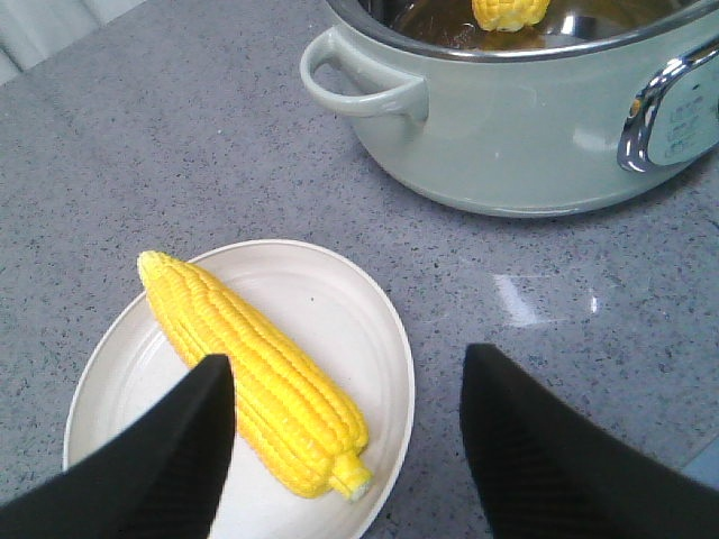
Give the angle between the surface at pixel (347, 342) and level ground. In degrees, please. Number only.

3

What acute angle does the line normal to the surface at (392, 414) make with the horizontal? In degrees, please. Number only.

54

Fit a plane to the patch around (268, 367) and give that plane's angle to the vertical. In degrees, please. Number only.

81

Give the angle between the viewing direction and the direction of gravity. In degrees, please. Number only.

34

